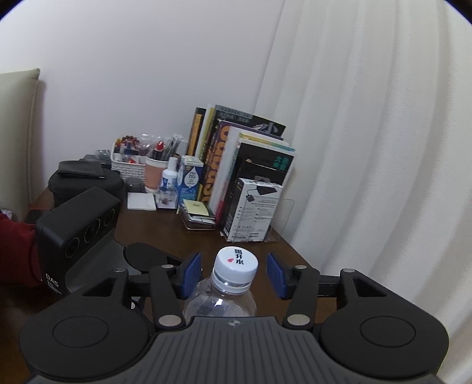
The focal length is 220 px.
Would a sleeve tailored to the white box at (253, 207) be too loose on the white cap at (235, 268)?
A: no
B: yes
B

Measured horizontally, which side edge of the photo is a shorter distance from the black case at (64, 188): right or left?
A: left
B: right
A

